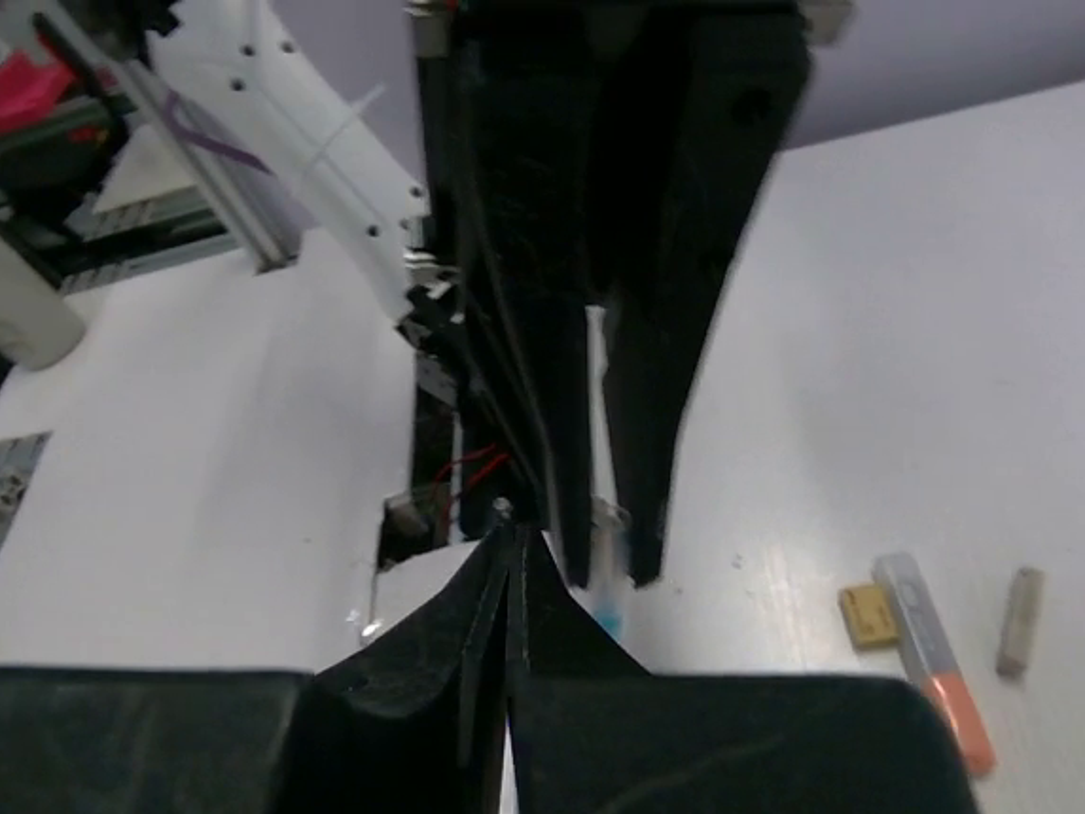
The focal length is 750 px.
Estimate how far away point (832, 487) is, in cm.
46.7
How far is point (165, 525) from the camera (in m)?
0.60
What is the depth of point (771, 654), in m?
0.42
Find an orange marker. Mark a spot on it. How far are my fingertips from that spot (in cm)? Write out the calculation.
Where the fingertips would meet: pixel (513, 544), depth ≈ 14.9 cm
Orange marker: pixel (928, 657), depth ≈ 38.3 cm
Forward = object depth − fingertip depth = 38.3 − 14.9 = 23.4 cm
Right of the fingertips ≈ 20.6 cm
Down from the fingertips ≈ 8.9 cm
Straight-line distance = √(forward² + right² + down²) = √(23.4² + 20.6² + 8.9²) = 32.4 cm
